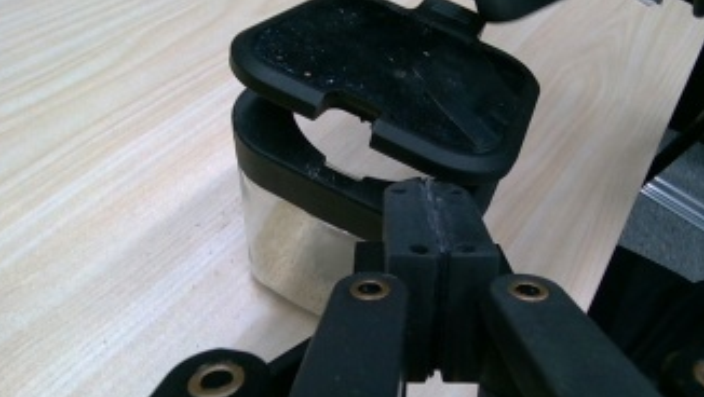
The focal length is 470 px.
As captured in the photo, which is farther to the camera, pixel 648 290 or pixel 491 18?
pixel 648 290

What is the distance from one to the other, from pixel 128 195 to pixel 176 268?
43mm

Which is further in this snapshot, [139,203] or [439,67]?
[139,203]

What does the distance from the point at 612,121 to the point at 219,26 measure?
24.4cm

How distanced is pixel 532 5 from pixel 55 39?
0.792 feet

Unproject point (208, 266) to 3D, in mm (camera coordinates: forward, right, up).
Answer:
(190, -57, -27)

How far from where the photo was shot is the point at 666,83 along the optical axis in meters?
0.315

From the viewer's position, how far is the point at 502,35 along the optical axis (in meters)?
0.320

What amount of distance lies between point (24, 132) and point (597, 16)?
0.381 meters

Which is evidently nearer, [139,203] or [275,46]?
[275,46]

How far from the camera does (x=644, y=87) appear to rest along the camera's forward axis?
30.8 cm

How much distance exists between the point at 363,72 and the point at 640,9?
35.9 centimetres

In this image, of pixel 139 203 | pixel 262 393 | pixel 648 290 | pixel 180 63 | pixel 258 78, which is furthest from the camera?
pixel 648 290

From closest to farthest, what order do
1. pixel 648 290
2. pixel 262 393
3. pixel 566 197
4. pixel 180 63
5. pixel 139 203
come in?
1. pixel 262 393
2. pixel 139 203
3. pixel 566 197
4. pixel 180 63
5. pixel 648 290

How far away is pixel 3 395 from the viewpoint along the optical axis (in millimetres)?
155

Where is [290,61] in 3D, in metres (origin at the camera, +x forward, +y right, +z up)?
(0.130, -0.016, 0.037)

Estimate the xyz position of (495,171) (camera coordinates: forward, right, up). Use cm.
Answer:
(11.4, 3.6, 0.7)

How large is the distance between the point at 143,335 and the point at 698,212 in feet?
4.328

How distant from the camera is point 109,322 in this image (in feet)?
0.566

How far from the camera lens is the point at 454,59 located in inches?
5.68

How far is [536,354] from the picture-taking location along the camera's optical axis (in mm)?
58

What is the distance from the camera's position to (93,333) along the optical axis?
0.556 feet

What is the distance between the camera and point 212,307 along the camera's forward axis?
0.180m
